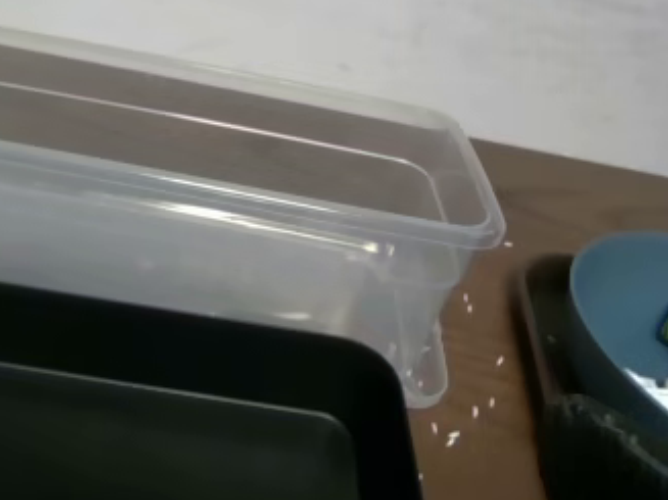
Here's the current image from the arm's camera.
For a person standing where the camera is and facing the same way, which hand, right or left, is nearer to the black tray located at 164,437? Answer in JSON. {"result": "left"}
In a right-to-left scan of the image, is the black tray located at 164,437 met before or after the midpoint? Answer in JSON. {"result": "after"}
